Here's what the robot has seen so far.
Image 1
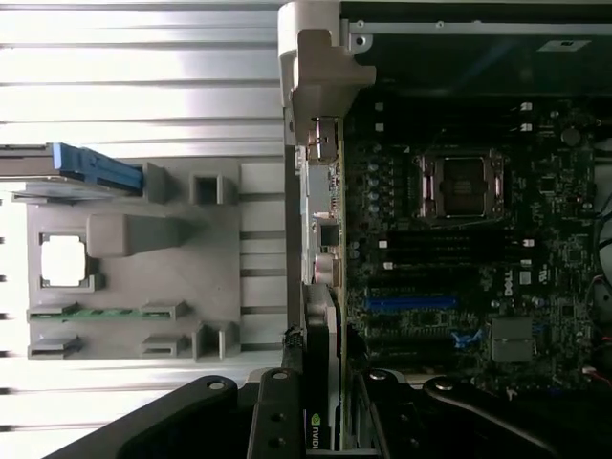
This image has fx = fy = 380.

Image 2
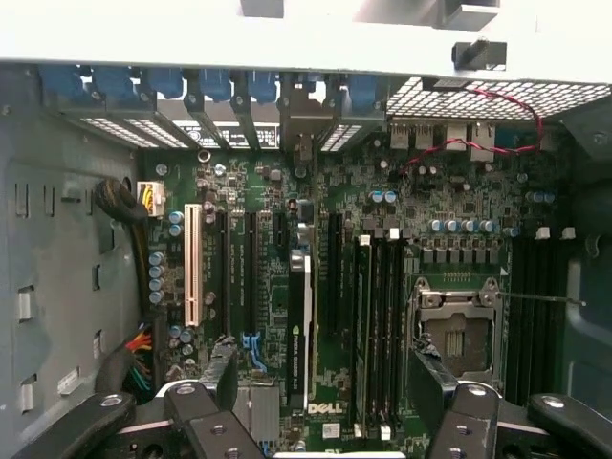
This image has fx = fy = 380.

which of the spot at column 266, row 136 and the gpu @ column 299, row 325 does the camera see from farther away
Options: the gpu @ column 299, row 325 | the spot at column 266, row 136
the spot at column 266, row 136
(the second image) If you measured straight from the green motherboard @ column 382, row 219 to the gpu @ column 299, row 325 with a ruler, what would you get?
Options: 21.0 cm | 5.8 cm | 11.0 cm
11.0 cm
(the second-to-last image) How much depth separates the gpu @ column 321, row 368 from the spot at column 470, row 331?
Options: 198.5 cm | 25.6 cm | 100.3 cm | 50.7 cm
25.6 cm
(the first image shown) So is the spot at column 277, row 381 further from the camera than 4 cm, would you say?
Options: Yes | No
Yes
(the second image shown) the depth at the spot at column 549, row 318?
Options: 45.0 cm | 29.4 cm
29.4 cm
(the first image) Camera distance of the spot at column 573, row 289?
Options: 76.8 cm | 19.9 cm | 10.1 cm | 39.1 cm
39.1 cm
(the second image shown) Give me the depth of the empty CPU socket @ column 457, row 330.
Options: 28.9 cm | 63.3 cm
28.9 cm
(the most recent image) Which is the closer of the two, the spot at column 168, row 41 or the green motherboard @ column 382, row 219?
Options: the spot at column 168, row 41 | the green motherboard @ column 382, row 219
the spot at column 168, row 41
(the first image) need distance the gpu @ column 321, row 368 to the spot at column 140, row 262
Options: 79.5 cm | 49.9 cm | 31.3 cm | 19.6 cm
31.3 cm
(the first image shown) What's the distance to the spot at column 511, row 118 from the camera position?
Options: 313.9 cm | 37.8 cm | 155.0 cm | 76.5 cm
37.8 cm
